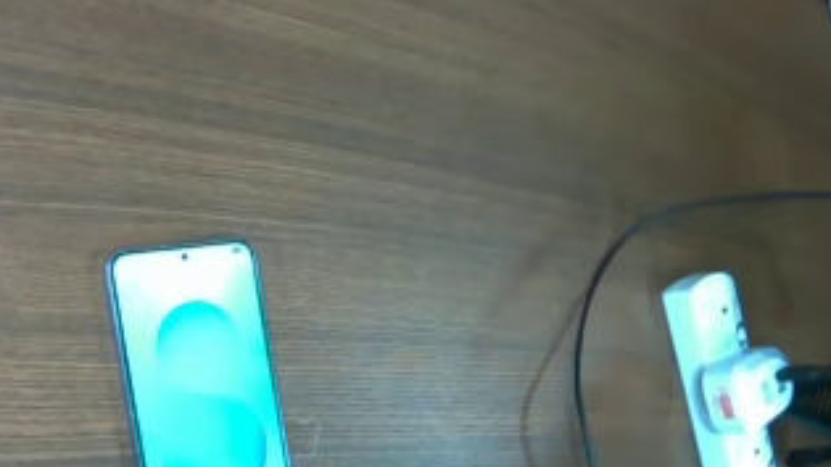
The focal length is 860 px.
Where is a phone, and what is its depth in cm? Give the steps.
Location: (212, 449)
Opposite edges: (131, 416), (274, 391)
Span in pixels = √((274 - 131)² + (416 - 391)²) = 145 px
Real span ≈ 6.6 cm
Distance = focal length · real span / span in pixels = 860 · 6.6 / 145 = 39.1 cm
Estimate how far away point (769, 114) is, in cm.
68.9
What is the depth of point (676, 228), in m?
0.610
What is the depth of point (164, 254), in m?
0.379
